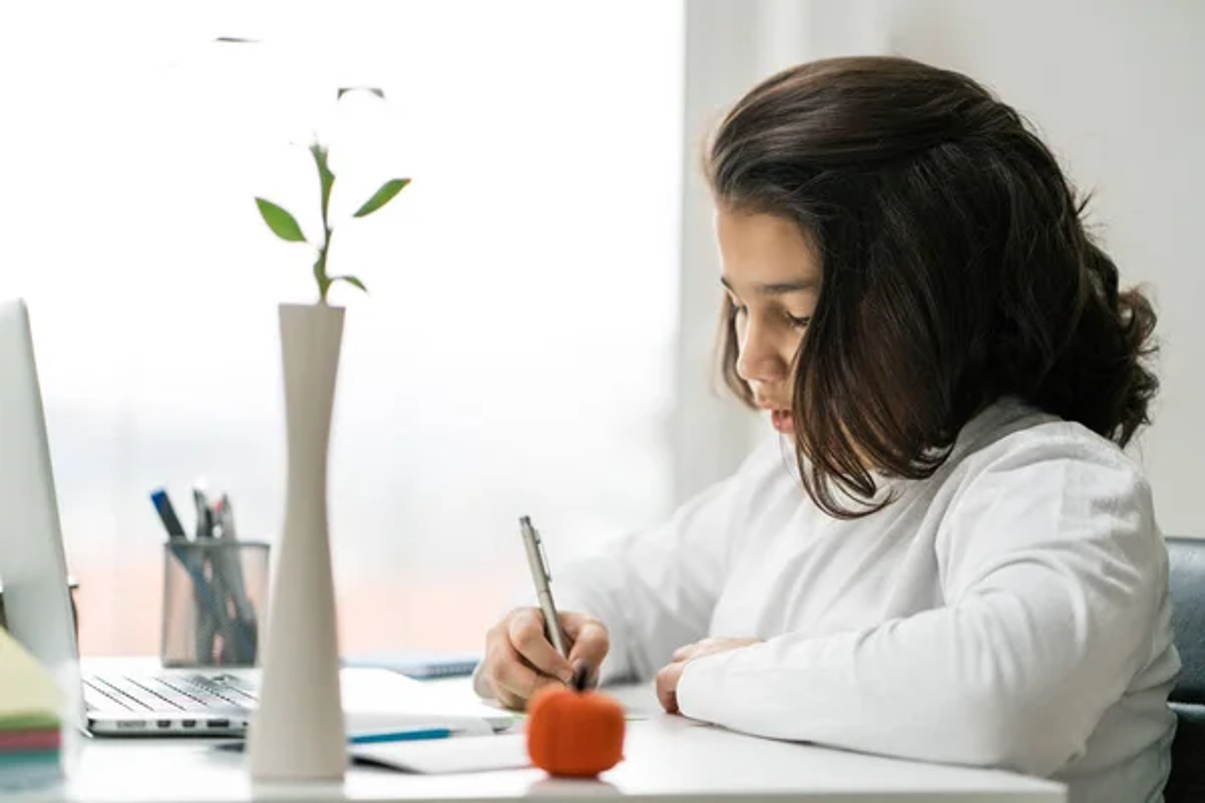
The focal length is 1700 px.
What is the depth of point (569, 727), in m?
0.897
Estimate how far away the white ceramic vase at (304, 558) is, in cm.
86.0
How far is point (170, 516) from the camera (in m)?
1.718
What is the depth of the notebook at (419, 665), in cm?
179.1
